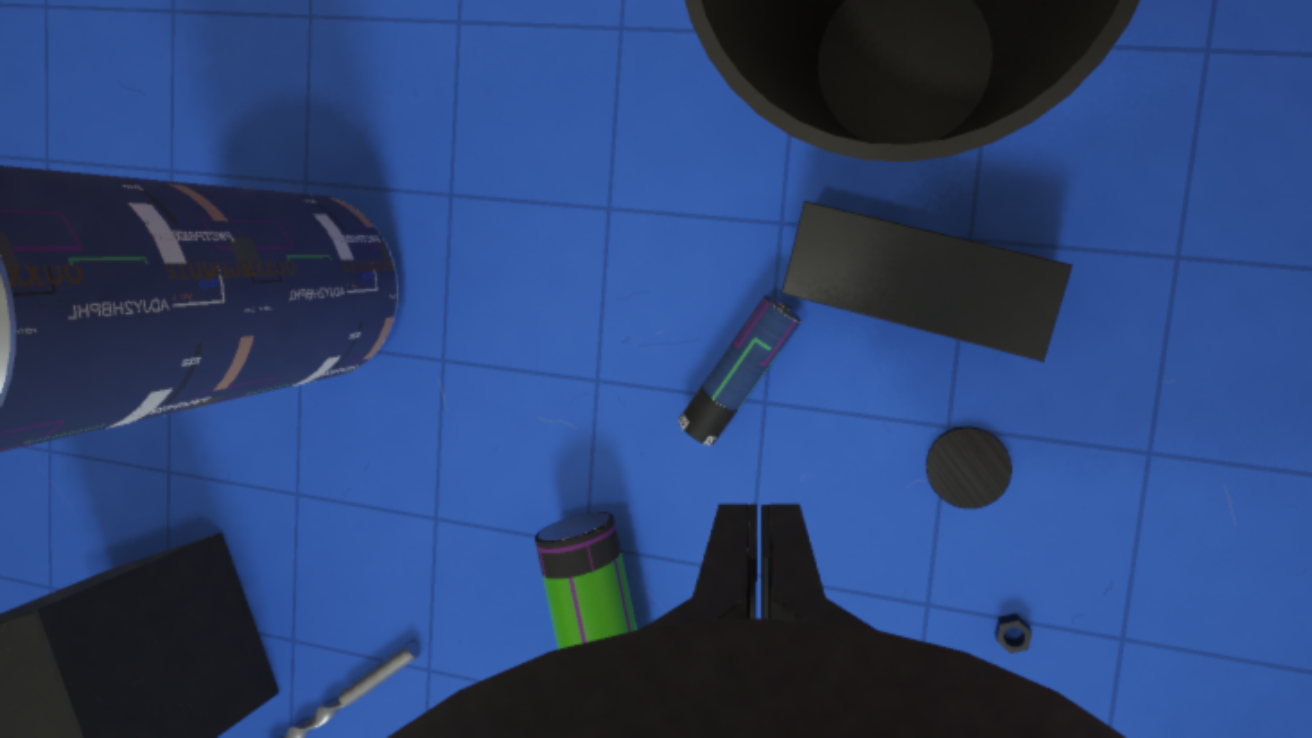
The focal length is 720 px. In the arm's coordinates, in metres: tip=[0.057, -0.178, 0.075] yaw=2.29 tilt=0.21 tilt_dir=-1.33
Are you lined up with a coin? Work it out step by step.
Coin: pixel (968, 467)
Spot straight below the gripper: (824, 401)
Error right in the image ≈ 0.044 m
Error up in the image ≈ -0.019 m
Image right, in the arm's axes = (cos(yaw), sin(yaw)) = (cos(2.29), sin(2.29)) = (-0.659, 0.752)
Image up, in the arm's axes = (-sin(yaw), cos(yaw)) = (-0.752, -0.659)
Move = error right * image right + error up * image up = 0.044 * (-0.659, 0.752) + (-0.019) * (-0.752, -0.659) = (-0.015, 0.046) m
New position = tip + move = (0.057, -0.178) + (-0.015, 0.046) = (0.042, -0.132) m
Distance to move = sqrt((-0.015)^2 + 0.046^2) = 0.048 m
Lined up (within 0.02 m)? 0.048 >= 0.02, so no
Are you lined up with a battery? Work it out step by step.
Battery: pixel (738, 370)
Spot straight below the gripper: (824, 401)
Error right in the image ≈ -0.026 m
Error up in the image ≈ 0.012 m
Image right, in the arm's axes = (cos(yaw), sin(yaw)) = (cos(2.29), sin(2.29)) = (-0.659, 0.752)
Image up, in the arm's axes = (-sin(yaw), cos(yaw)) = (-0.752, -0.659)
Move = error right * image right + error up * image up = -0.026 * (-0.659, 0.752) + 0.012 * (-0.752, -0.659) = (0.008, -0.027) m
New position = tip + move = (0.057, -0.178) + (0.008, -0.027) = (0.065, -0.205) m
Distance to move = sqrt(0.008^2 + (-0.027)^2) = 0.028 m
Lined up (within 0.02 m)? 0.028 >= 0.02, so no
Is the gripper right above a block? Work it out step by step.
Block: pixel (927, 281)
Spot straight below the gripper: (824, 401)
Error right in the image ≈ 0.031 m
Error up in the image ≈ 0.040 m
Image right, in the arm's axes = (cos(yaw), sin(yaw)) = (cos(2.29), sin(2.29)) = (-0.659, 0.752)
Image up, in the arm's axes = (-sin(yaw), cos(yaw)) = (-0.752, -0.659)
Move = error right * image right + error up * image up = 0.031 * (-0.659, 0.752) + 0.040 * (-0.752, -0.659) = (-0.051, -0.003) m
New position = tip + move = (0.057, -0.178) + (-0.051, -0.003) = (0.006, -0.181) m
Distance to move = sqrt((-0.051)^2 + (-0.003)^2) = 0.051 m
Lined up (within 0.02 m)? 0.051 >= 0.02, so no
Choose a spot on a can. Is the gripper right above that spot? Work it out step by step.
Can: pixel (174, 297)
Spot straight below the gripper: (824, 401)
Error right in the image ≈ -0.151 m
Error up in the image ≈ 0.037 m
Image right, in the arm's axes = (cos(yaw), sin(yaw)) = (cos(2.29), sin(2.29)) = (-0.659, 0.752)
Image up, in the arm's axes = (-sin(yaw), cos(yaw)) = (-0.752, -0.659)
Move = error right * image right + error up * image up = -0.151 * (-0.659, 0.752) + 0.037 * (-0.752, -0.659) = (0.072, -0.138) m
New position = tip + move = (0.057, -0.178) + (0.072, -0.138) = (0.129, -0.316) m
Distance to move = sqrt(0.072^2 + (-0.138)^2) = 0.156 m
Lined up (within 0.02 m)? 0.156 >= 0.02, so no
